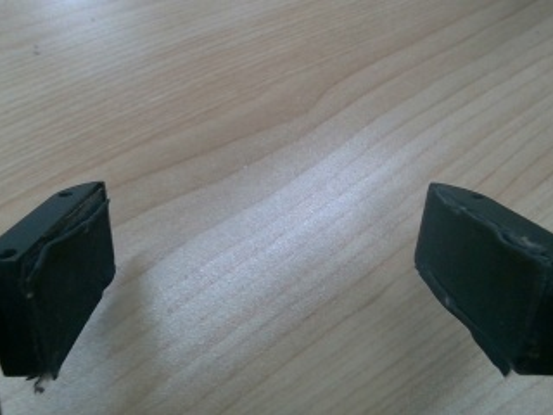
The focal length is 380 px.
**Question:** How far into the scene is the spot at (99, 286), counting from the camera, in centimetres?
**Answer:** It's 8.8 centimetres away.

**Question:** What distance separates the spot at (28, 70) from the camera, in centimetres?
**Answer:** Around 14.3 centimetres.

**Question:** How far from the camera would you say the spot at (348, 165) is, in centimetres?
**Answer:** Its depth is about 13.5 centimetres.

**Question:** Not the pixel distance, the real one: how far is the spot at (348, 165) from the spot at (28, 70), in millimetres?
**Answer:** Roughly 132 millimetres in a straight line.

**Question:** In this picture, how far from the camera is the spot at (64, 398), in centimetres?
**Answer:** Roughly 9.1 centimetres from the viewpoint.

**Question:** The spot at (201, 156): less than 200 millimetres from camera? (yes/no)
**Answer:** Yes

